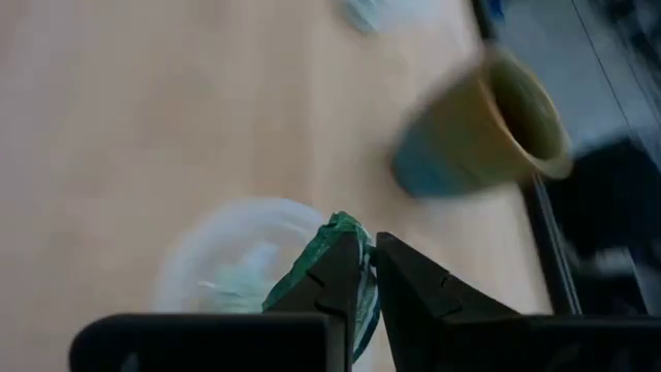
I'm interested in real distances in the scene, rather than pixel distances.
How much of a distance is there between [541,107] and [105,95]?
1.012 ft

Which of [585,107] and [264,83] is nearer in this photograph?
[264,83]

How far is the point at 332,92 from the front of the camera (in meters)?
0.30

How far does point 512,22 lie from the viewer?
3158 mm

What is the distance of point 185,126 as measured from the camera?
8.40 inches

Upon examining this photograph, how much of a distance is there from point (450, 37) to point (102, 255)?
0.48 meters

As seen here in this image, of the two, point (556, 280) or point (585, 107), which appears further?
point (585, 107)

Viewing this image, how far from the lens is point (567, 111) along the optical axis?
3033 mm

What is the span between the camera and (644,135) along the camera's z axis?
334.8 centimetres

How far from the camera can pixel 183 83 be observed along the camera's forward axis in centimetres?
22.2

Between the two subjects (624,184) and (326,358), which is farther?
(624,184)

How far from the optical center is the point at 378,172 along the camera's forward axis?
11.56 inches

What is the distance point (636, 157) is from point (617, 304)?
91.3 centimetres

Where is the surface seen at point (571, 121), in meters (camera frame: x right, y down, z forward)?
(2.154, -0.605, 2.992)

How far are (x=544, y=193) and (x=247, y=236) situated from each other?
37.0cm

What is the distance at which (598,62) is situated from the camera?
393.3 cm

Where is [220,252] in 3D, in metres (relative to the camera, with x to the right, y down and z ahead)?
(-0.066, 0.038, 0.199)

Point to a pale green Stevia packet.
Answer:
(309, 255)
